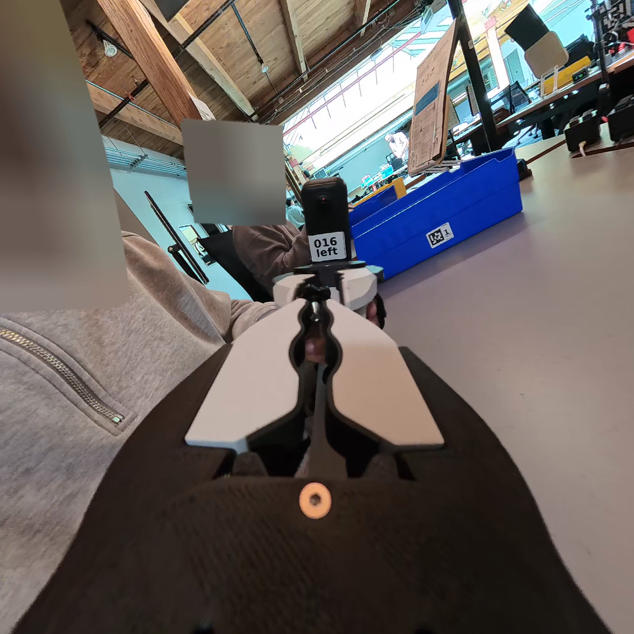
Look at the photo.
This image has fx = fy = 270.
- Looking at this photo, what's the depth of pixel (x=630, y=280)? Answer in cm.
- About 21.8 centimetres
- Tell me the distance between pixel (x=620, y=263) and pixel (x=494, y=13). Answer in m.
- About 7.419 metres
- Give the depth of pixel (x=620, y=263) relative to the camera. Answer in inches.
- About 9.4 inches
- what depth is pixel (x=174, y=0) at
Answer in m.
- About 1.649 metres
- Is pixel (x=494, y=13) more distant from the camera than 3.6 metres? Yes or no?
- Yes
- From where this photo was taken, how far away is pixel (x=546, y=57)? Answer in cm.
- About 190.8 centimetres
